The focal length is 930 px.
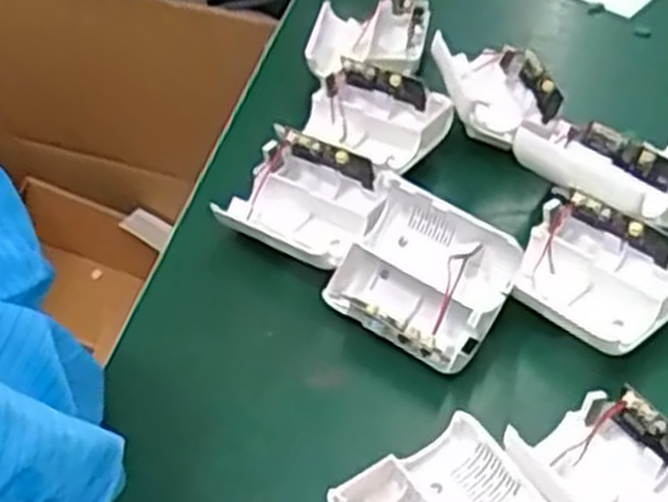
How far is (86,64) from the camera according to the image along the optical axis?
1032 mm

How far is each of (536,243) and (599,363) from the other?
0.07 metres

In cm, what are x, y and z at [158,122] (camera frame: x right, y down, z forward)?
(-18.3, -13.2, 102.9)

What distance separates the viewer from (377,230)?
470 mm

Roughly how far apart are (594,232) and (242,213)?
17.9cm

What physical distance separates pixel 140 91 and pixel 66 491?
29.95 inches

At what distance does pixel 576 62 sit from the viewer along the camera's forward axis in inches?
26.22

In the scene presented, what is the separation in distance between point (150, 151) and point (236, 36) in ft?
0.67

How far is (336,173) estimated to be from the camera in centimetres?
50.9

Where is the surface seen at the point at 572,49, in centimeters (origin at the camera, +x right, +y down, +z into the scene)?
(16.8, -14.0, 66.6)

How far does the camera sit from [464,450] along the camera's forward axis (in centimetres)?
37.1

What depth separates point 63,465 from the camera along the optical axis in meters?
0.30

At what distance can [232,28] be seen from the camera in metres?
0.91

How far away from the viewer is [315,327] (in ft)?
1.51

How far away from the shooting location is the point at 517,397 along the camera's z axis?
43.1cm

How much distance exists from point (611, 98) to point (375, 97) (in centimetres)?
18.7

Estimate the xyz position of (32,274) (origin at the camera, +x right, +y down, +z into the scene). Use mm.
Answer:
(-114, 10, 367)

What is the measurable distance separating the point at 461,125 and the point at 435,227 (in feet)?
0.33
